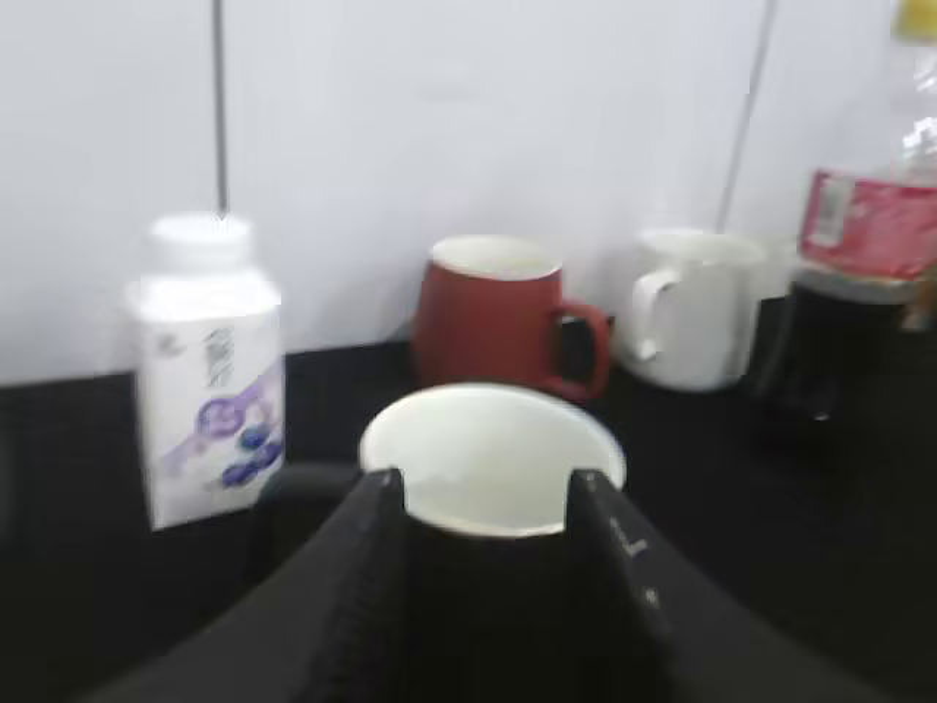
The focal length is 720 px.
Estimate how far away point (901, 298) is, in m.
0.36
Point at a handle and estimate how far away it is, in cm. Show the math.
Pixel: (659, 281)
Opposite edges: (637, 358), (660, 270)
Span in the image = √((660 − 637)² + (358 − 270)²) = 91 px
Physical span ≈ 5.9 cm
Distance = focal length × physical span / span in the image = 720 × 5.9 / 91 = 46.7 cm
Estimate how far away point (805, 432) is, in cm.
39.4
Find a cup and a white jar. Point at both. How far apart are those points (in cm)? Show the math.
Cup: pixel (492, 306), depth ≈ 39.9 cm
White jar: pixel (207, 308), depth ≈ 28.9 cm
Difference across the image ≈ 11.8 cm
Depth difference = 39.9 − 28.9 = 11.0 cm
Total distance = √(difference across the image² + depth difference²) = √(11.8² + 11.0²) = 16.1 cm
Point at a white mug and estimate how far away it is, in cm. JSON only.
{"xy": [684, 328], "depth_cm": 45.8}
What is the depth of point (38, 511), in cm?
30.3
